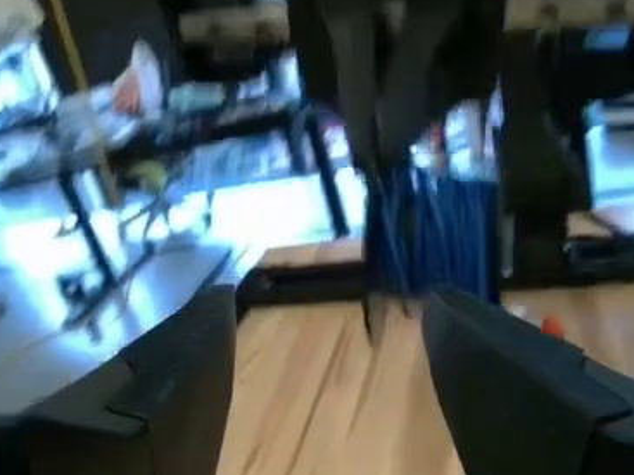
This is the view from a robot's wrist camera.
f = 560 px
Give me the range from the camera to the spot at pixel (95, 66). (in metres) Tell me briefly. Answer: 3.25 m.
How far does the spot at pixel (221, 139) sit from the spot at pixel (240, 14), in metres? Tell me briefly. Answer: About 1.82 m, straight-line.
what depth is the spot at pixel (147, 373) at
(in metres) Tell me briefly. Answer: The spot at pixel (147, 373) sits about 0.07 m away.
How far does the spot at pixel (183, 373) lie from the point of view of this shot, in metres? Tell me briefly. Answer: I'd say 0.07 m.
For the spot at pixel (78, 370) and the spot at pixel (221, 139), which is farther from the camera? Tell me briefly. Answer: My answer is the spot at pixel (78, 370).
Could you figure out which of the spot at pixel (240, 14) and the spot at pixel (208, 202) is farther away? Tell me briefly. Answer: The spot at pixel (208, 202) is farther.
